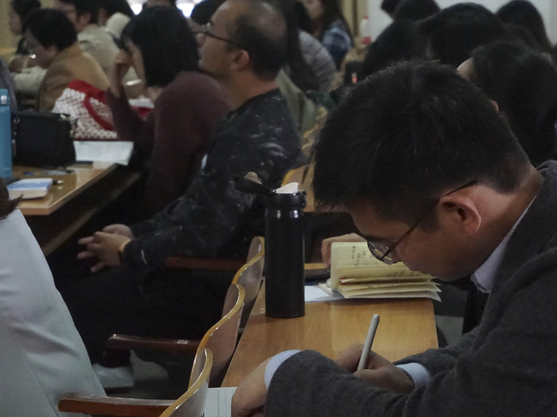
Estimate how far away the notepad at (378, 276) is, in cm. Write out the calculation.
Edges: (328, 285), (437, 287)
Physical span ~ 20.7 cm
Span in the image = sqrt((437 - 328)**2 + (287 - 285)**2) = 109 px
Focal length ~ 1810 px
Distance = focal length * physical span / span in the image = 1810 * 20.7 / 109 = 343.7 cm
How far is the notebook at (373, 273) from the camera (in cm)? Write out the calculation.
Edges: (328, 282), (435, 284)
Physical span ~ 20.3 cm
Span in the image = sqrt((435 - 328)**2 + (284 - 282)**2) = 107 px
Distance = focal length * physical span / span in the image = 1810 * 20.3 / 107 = 343.4 cm
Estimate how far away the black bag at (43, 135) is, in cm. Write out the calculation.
Edges: (12, 138), (72, 138)
Physical span ~ 19.1 cm
Span in the image = 72 - 12 = 60 px
Distance = focal length * physical span / span in the image = 1810 * 19.1 / 60 = 576.2 cm
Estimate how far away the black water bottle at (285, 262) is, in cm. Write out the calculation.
Edges: (285, 193), (284, 317)
Physical span ~ 22.3 cm
Span in the image = sqrt((285 - 284)**2 + (317 - 193)**2) = 124 px
Distance = focal length * physical span / span in the image = 1810 * 22.3 / 124 = 325.5 cm
